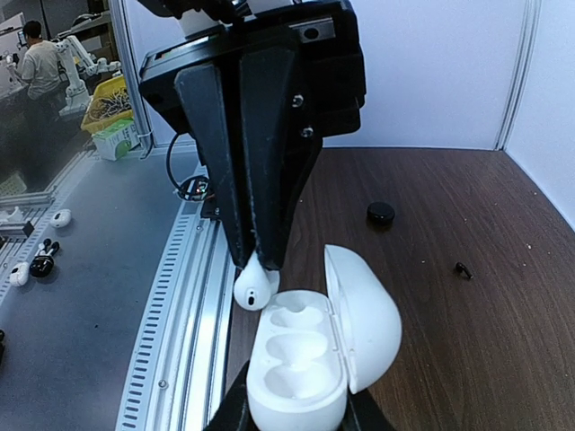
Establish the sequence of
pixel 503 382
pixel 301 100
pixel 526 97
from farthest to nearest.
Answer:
pixel 526 97 → pixel 503 382 → pixel 301 100

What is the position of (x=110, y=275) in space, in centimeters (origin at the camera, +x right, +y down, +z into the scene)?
(-29.7, 10.1, 43.4)

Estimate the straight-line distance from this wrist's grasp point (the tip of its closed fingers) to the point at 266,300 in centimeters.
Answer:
2.8

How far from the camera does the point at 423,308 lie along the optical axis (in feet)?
1.250

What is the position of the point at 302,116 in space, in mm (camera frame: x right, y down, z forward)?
(4, -40, 122)

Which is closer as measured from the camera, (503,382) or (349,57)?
(349,57)

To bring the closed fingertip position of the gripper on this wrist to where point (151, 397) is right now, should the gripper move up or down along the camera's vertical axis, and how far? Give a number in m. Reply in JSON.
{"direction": "down", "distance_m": 0.165}

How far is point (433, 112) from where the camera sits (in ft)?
2.328

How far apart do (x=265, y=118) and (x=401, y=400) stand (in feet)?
1.111

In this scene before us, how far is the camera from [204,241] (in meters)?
0.491

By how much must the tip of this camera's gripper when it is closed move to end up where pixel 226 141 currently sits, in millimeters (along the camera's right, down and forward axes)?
(-23, -79, 7)

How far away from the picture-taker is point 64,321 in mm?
360

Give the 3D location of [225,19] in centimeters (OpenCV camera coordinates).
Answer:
(-2.9, -8.4, 11.2)

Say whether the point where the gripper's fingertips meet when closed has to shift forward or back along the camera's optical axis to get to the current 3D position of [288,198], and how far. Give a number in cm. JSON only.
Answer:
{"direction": "forward", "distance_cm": 2.7}

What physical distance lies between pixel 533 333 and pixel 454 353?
0.143 meters

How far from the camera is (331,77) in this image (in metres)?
0.127

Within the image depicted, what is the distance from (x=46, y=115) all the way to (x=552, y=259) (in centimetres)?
182.6

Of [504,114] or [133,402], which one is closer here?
[133,402]

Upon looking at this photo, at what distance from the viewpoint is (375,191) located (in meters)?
0.582

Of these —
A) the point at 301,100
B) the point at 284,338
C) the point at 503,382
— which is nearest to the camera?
the point at 284,338

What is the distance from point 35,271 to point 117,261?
0.585 ft

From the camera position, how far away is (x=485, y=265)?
1.402 ft

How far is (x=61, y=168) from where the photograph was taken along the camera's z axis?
73.0 cm

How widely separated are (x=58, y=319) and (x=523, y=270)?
765mm

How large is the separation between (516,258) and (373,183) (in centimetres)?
31.7

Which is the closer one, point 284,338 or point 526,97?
point 284,338

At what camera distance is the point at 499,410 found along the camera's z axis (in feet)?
0.833
